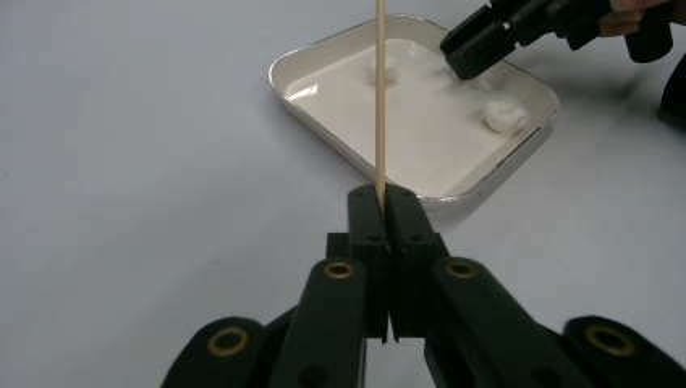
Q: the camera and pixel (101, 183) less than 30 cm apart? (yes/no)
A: yes
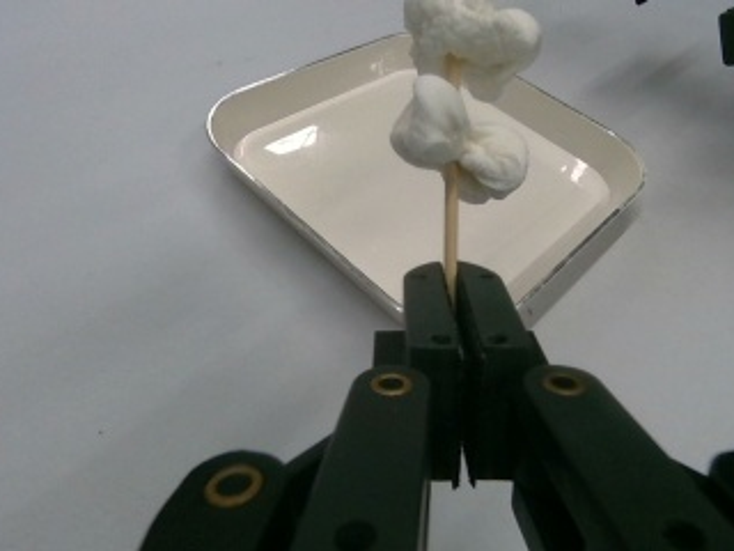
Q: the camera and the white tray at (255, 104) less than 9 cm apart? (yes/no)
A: no
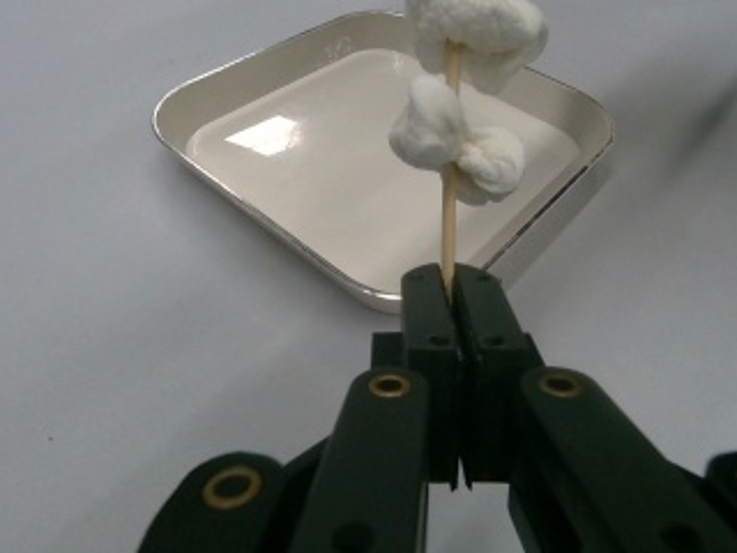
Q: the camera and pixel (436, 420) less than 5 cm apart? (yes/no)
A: no
